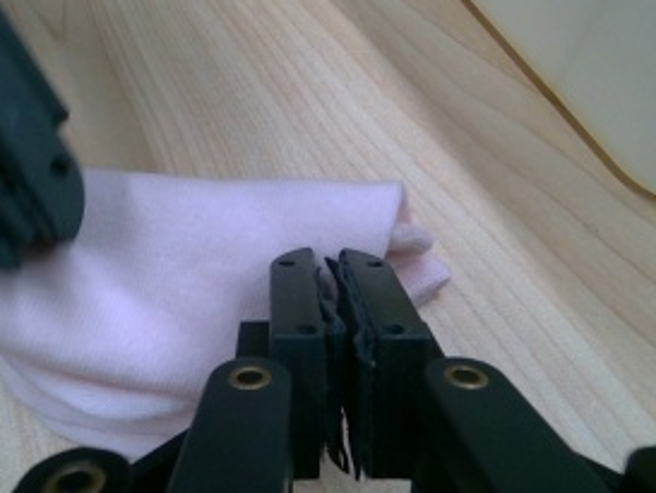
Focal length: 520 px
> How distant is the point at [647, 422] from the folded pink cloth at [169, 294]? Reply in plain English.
A string stretched from the folded pink cloth at [169, 294] to the point at [647, 422] would measure 11.2 cm.
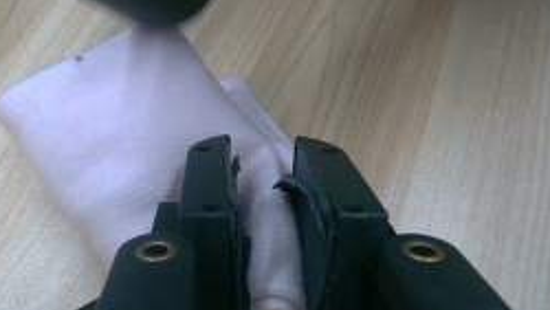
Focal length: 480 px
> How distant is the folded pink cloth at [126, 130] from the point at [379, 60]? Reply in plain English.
A string stretched from the point at [379, 60] to the folded pink cloth at [126, 130] would measure 9.5 cm.
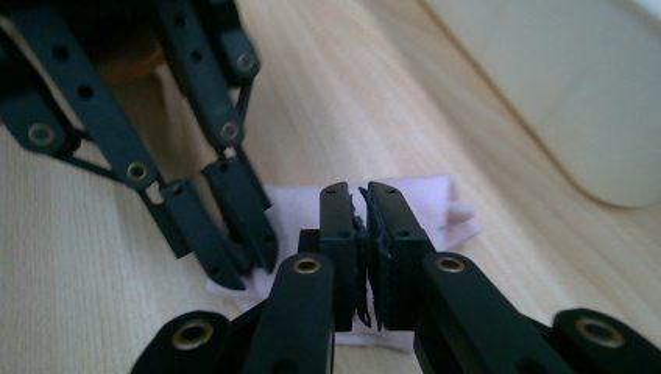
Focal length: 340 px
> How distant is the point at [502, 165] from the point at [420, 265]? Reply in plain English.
A string stretched from the point at [420, 265] to the point at [502, 165] would measure 13.6 cm.
